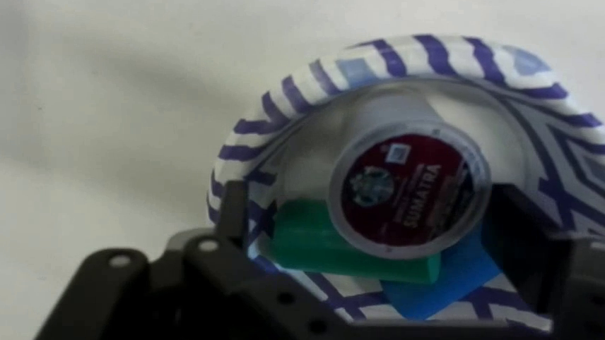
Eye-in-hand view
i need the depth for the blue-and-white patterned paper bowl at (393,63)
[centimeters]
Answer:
It's about 15.2 cm away.
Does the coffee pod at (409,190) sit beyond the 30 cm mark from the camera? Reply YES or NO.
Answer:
NO
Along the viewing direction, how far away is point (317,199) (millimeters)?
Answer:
That's 220 mm.
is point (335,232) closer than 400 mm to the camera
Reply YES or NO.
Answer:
YES
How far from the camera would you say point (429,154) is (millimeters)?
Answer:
163 mm or so.
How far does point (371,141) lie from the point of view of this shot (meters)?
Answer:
About 0.161 m from the camera.
